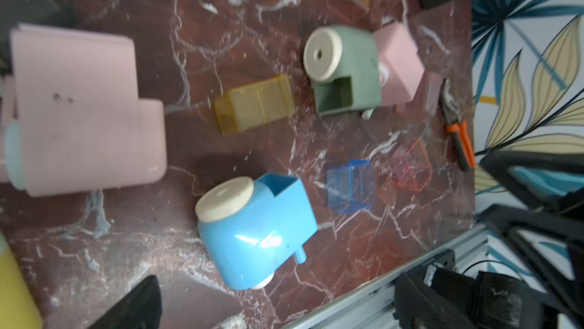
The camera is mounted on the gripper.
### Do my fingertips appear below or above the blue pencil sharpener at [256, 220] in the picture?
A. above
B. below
B

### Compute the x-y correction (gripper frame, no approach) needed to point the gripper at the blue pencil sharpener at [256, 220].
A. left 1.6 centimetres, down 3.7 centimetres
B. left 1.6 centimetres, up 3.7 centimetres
A

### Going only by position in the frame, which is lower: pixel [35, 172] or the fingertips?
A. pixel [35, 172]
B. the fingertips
B

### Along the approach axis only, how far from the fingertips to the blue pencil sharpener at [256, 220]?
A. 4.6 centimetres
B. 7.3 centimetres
B

